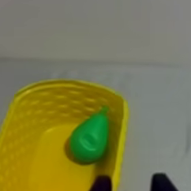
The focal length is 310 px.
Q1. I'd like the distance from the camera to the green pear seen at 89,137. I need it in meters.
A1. 0.514 meters

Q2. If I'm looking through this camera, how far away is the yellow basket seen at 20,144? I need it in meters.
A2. 0.523 meters

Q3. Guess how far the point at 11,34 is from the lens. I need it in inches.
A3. 27.3 inches

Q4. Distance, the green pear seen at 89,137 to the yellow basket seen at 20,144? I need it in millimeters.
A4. 123 millimeters

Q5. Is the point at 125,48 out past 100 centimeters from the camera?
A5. no

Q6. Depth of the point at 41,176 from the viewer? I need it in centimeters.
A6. 52.7 centimeters

